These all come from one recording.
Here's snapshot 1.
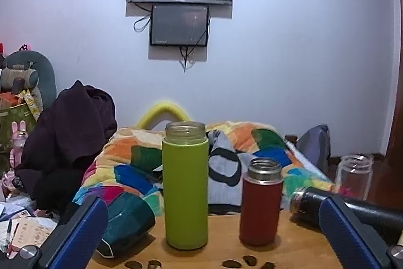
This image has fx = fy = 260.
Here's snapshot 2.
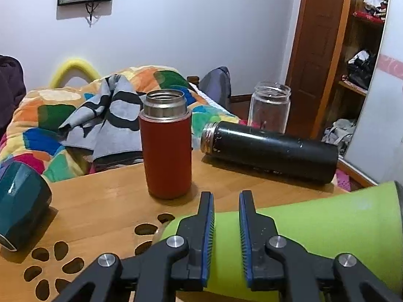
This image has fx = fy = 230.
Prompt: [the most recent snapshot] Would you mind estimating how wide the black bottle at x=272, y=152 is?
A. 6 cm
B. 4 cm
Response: A

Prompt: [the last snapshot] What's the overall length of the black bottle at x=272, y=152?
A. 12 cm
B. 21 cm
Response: B

